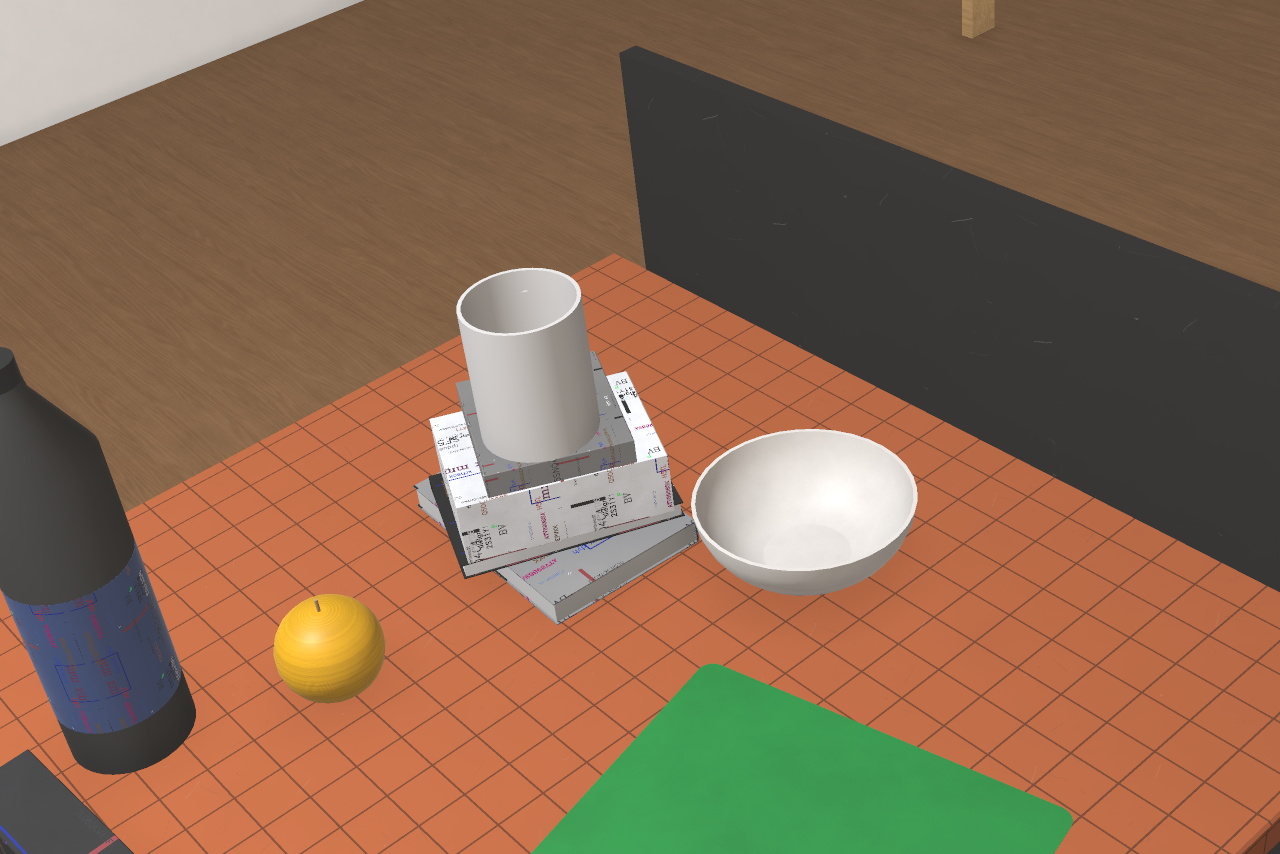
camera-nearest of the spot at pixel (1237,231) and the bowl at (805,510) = The bowl at (805,510)
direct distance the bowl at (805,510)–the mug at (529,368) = 0.26 m
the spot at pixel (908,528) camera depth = 1.22 m
